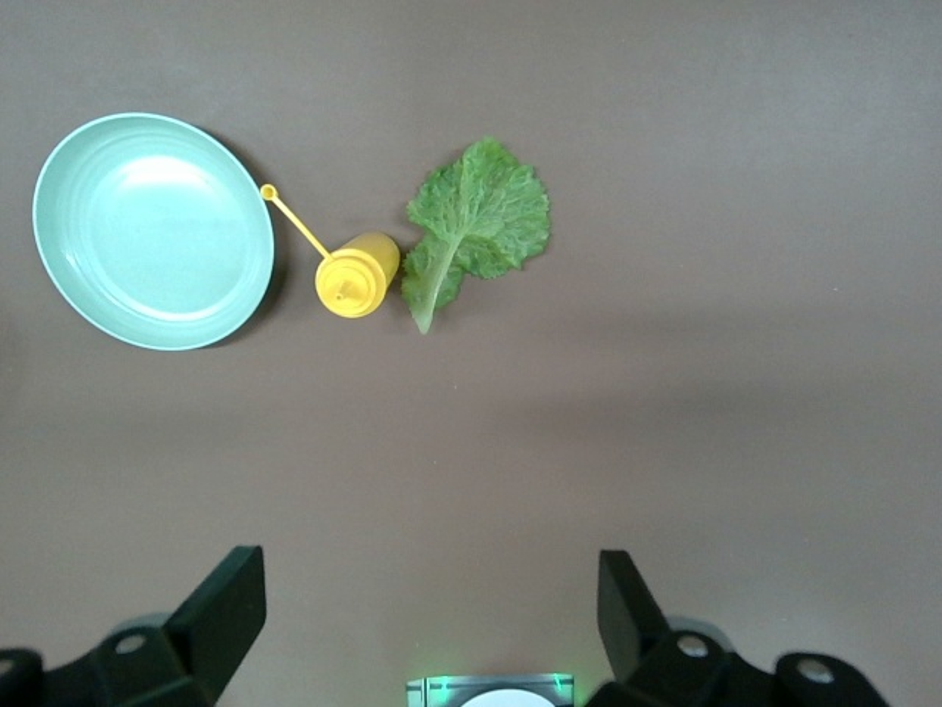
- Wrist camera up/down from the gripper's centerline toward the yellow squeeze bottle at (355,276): up
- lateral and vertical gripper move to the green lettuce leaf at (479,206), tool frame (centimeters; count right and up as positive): 1.8, 14.9
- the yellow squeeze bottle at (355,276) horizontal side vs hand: left
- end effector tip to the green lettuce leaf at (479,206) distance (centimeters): 37.9
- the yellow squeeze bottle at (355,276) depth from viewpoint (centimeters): 37.4
